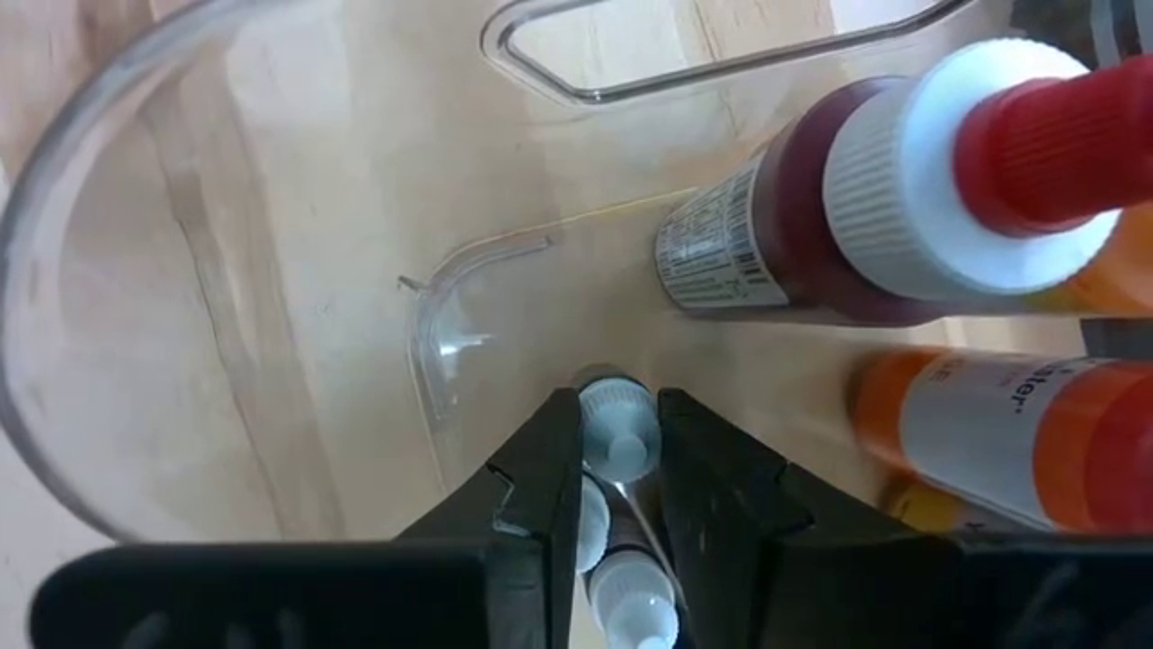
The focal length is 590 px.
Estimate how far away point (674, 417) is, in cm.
9.5
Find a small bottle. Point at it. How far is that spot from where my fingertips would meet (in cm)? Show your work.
Where the fingertips would meet: pixel (630, 423), depth: about 10.9 cm
Small bottle: pixel (1022, 429), depth: about 10.9 cm
Forward = object depth - fingertip depth = 10.9 - 10.9 = 0.0 cm
Right of the fingertips: about 7.4 cm
Down from the fingertips: about 0.1 cm
Total distance = sqrt(forward^2 + right^2 + down^2) = sqrt(0.0^2 + 7.4^2 + 0.1^2) = 7.4 cm
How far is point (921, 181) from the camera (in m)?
0.063
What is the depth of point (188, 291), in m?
0.149
